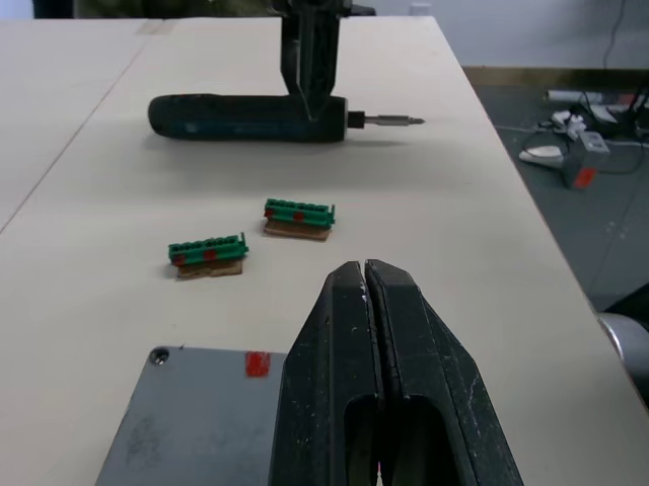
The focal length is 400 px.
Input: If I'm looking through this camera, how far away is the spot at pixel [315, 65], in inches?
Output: 11.5 in.
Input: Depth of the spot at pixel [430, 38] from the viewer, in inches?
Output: 20.9 in.
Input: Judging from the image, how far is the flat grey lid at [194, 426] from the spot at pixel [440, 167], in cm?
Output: 27.4 cm.
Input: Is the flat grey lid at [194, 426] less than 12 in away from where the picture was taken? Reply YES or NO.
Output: YES.
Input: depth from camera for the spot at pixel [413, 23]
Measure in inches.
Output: 22.5 in.
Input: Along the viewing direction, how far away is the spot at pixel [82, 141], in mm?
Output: 369 mm.
